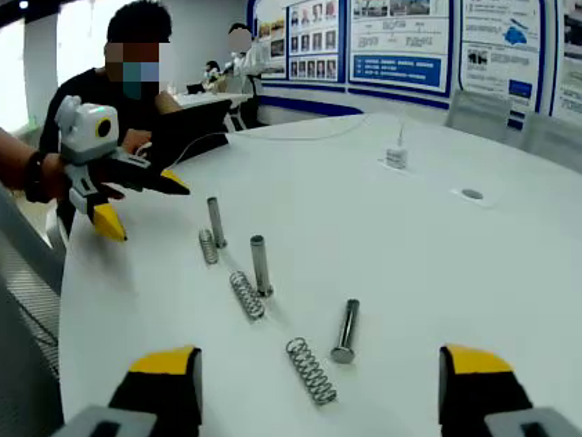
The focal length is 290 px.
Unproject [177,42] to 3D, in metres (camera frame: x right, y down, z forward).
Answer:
(-1.806, -2.649, 3.623)

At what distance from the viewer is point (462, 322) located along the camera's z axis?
0.676ft

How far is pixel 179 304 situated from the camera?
0.811ft

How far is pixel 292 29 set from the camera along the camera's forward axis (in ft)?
10.654

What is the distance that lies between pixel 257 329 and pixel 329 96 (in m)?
3.252

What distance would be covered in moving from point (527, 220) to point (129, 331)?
20.96 inches

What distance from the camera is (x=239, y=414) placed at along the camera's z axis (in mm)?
156

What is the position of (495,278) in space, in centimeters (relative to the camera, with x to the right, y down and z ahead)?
(21.3, 6.5, 24.7)

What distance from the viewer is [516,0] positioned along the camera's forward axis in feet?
3.562

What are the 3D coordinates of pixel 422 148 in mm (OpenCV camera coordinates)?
(334, -180, 678)

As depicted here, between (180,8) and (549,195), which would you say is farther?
(180,8)

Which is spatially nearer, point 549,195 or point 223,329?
point 223,329

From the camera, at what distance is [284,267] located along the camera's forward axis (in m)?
0.292

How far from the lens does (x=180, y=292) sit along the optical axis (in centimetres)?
26.2

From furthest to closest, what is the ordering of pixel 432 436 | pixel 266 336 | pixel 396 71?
pixel 396 71, pixel 266 336, pixel 432 436

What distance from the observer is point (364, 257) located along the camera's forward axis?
11.76 inches

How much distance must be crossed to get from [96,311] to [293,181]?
0.362 meters

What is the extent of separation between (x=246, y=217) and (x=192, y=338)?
20.0 cm

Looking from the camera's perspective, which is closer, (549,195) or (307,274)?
(307,274)

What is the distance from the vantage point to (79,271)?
0.285m

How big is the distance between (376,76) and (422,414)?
2.817 m

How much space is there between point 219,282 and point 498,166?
26.23 inches

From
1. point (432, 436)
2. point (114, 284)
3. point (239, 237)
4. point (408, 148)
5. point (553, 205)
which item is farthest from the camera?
point (408, 148)
